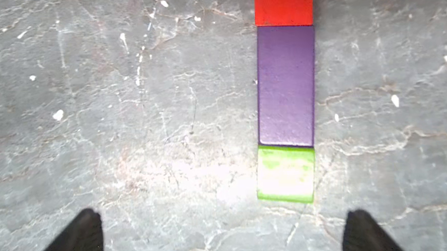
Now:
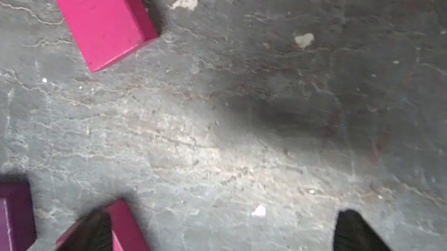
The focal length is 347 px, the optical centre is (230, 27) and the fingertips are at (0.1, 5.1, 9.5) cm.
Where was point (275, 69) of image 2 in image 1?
[51, 139]
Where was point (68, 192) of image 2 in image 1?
out of view
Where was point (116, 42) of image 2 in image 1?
out of view
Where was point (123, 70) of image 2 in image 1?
out of view
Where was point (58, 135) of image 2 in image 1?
out of view
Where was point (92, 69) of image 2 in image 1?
out of view
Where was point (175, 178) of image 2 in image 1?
[27, 232]
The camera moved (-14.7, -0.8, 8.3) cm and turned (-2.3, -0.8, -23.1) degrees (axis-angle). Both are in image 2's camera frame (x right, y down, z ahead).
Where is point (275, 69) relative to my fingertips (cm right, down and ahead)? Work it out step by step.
In image 1: (51, 139)
Lens distortion: small
Without the rotation = (51, 139) rotated by (2.3, 0.8, 23.1) degrees = (32, 47)
Parallax in x = 32 − 275 = -243 px
Pixels from centre = 32 − 230 = -198 px
Depth = (focal length × move right − pixels from centre × move ahead) ÷ parallax = (347 × (-14.7) − (-198) × 8.3) ÷ (-243) = (-5100.9 − (-1643.4)) ÷ (-243) = -3457.5 ÷ (-243) = 14.2 cm
Right of the camera = (x − centre x) × depth ÷ focal length = (275 − 230) × 14.2 ÷ 347 = 1.8 cm
Down from the camera = (y − centre y) × depth ÷ focal length = (69 − 27) × 14.2 ÷ 347 = 1.7 cm
From the fingertips = (right, down, depth) − fingertips = (1.8, 1.7, 14.2) − (0.1, 5.1, 9.5) = (1.7, -3.4, 4.7) cm
Is that point where the fingertips would close? no
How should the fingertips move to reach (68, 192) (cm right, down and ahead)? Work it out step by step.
In image 1: out of view, so can't triangulate
Estimated depth ≈ 16.8 cm
Right of the camera ≈ -7.9 cm
Down from the camera ≈ 7.5 cm
From the fingertips = (right, down, depth) − fingertips = (-7.9, 7.5, 16.8) − (0.1, 5.1, 9.5) = (-8.0, 2.4, 7.3) cm
Is that point where the fingertips would close? no
